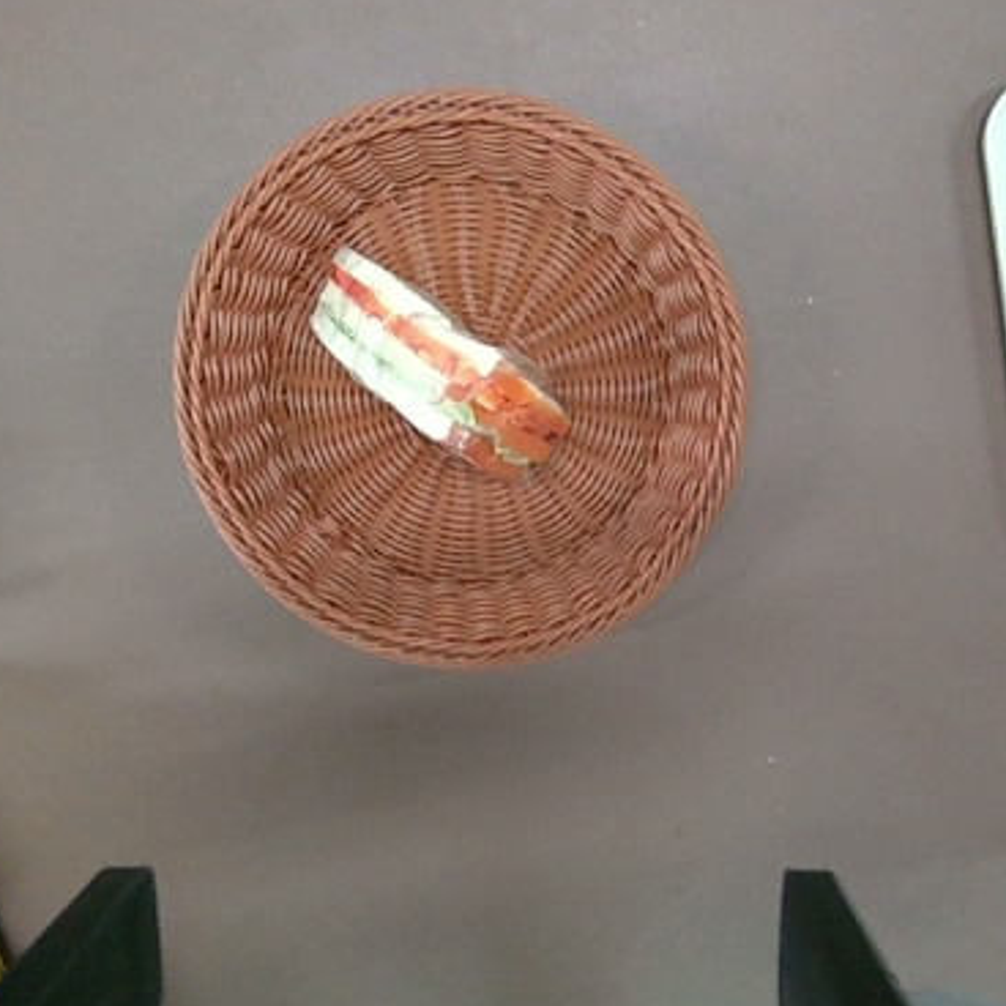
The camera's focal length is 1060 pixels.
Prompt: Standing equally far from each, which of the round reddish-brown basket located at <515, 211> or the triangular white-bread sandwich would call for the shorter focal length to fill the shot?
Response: The round reddish-brown basket.

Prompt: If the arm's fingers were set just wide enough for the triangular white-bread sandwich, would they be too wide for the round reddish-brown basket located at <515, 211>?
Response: No.

